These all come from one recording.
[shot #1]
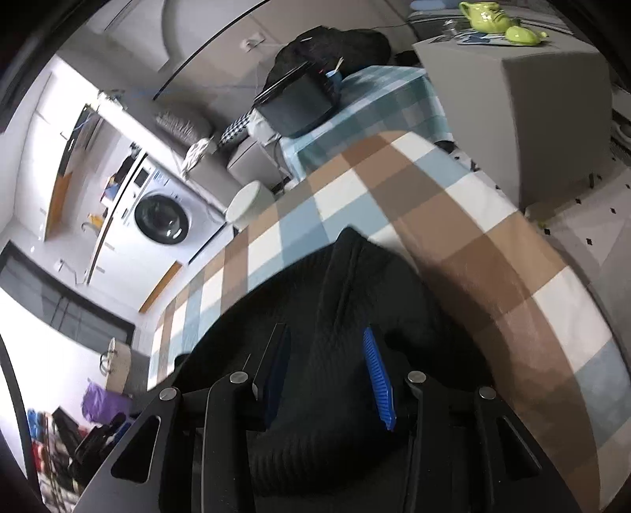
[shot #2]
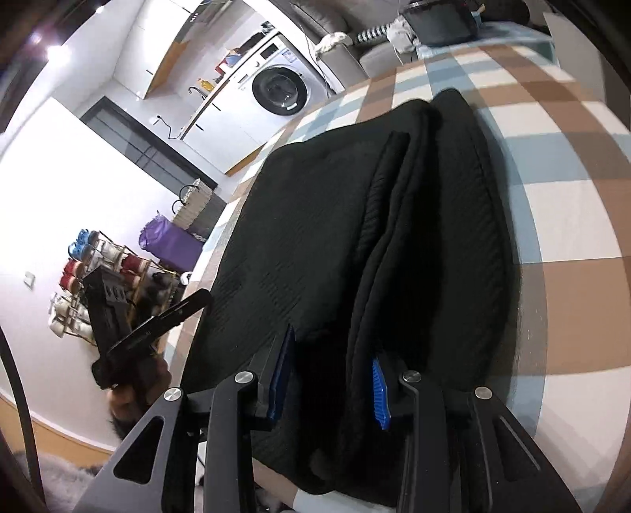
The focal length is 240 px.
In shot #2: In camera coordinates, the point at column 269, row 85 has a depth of 1.6 meters.
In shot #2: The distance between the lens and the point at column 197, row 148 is 2.6 meters.
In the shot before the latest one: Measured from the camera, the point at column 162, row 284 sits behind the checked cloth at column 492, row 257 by 2.2 meters.
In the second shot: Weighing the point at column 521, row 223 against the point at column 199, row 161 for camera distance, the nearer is the point at column 521, row 223.
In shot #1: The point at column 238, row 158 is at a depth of 1.4 meters.
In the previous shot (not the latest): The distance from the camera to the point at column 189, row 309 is 0.5 meters.
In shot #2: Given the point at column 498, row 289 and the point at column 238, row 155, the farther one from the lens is the point at column 238, row 155.
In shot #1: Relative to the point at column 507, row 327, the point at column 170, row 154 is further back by 1.3 meters.
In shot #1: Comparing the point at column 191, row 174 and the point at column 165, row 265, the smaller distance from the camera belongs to the point at column 191, row 174.
